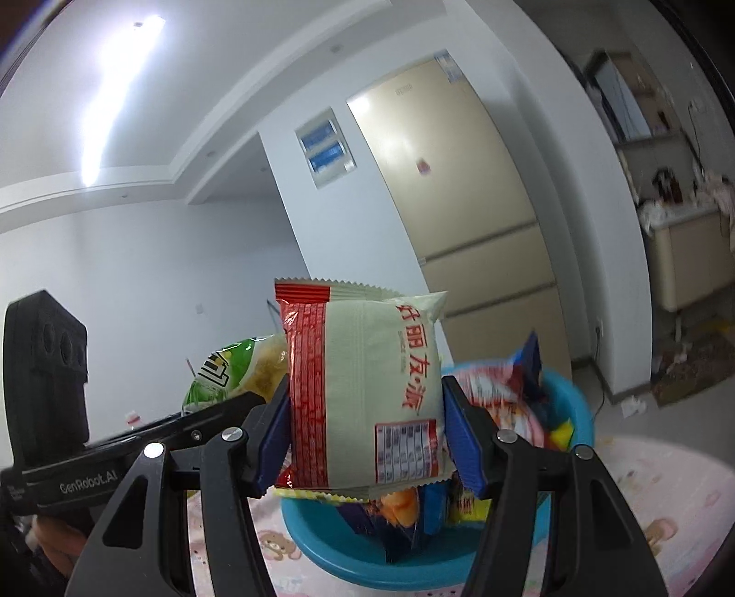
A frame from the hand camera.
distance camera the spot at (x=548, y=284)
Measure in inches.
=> Approx. 36.6 in
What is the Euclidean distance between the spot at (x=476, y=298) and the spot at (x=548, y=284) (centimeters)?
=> Approx. 30.6 cm
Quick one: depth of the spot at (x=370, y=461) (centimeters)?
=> Approx. 9.0 cm
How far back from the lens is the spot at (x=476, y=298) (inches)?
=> Approx. 42.4 in
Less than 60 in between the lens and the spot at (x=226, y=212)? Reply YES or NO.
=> NO
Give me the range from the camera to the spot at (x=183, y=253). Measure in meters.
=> Approx. 2.343 m
